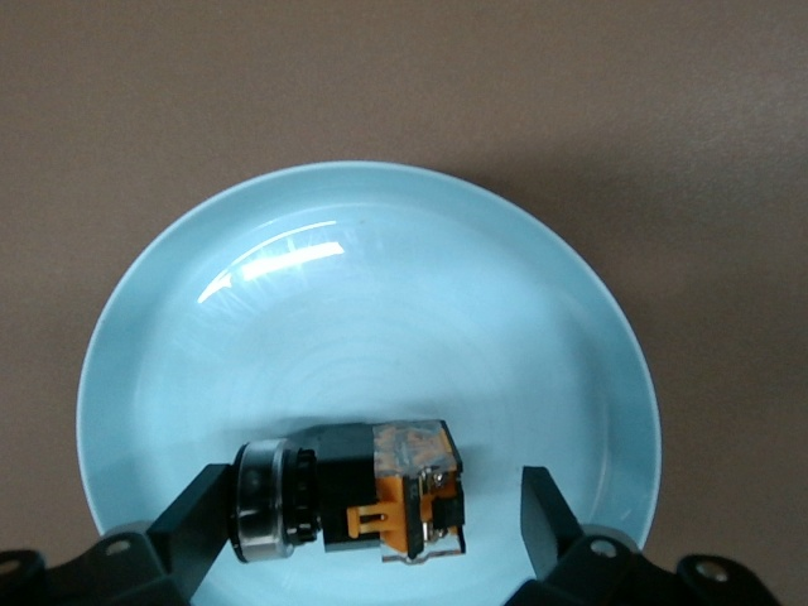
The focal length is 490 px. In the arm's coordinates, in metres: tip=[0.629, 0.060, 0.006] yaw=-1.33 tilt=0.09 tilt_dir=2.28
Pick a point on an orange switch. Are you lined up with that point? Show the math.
Orange switch: at (366, 493)
Going straight down, the gripper lands at: (377, 493)
Offset right in the picture: about 0.001 m
Offset up in the picture: about 0.013 m
Picture right, in the arm's axes = (cos(yaw), sin(yaw)) = (cos(-1.33), sin(-1.33)) = (0.238, -0.971)
Picture up, in the arm's axes = (-sin(yaw), cos(yaw)) = (0.971, 0.238)
Move = offset right * picture right + offset up * picture up = 0.001 * (0.238, -0.971) + 0.013 * (0.971, 0.238) = (0.013, 0.002) m
New position = tip + move = (0.629, 0.060) + (0.013, 0.002) = (0.642, 0.062) m
Length of the move = sqrt(0.013^2 + 0.002^2) = 0.013 m
Lined up (within 0.02 m)? 0.013 < 0.02, so yes
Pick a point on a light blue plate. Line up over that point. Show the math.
Light blue plate: at (366, 291)
Going straight down, the gripper lands at: (377, 493)
Offset right in the picture: about -0.001 m
Offset up in the picture: about 0.068 m
Picture right, in the arm's axes = (cos(yaw), sin(yaw)) = (cos(-1.33), sin(-1.33)) = (0.238, -0.971)
Picture up, in the arm's axes = (-sin(yaw), cos(yaw)) = (0.971, 0.238)
Move = offset right * picture right + offset up * picture up = -0.001 * (0.238, -0.971) + 0.068 * (0.971, 0.238) = (0.066, 0.017) m
New position = tip + move = (0.629, 0.060) + (0.066, 0.017) = (0.695, 0.077) m
Length of the move = sqrt(0.066^2 + 0.017^2) = 0.068 m
Already lined up (within 0.02 m)? 0.068 >= 0.02, so no
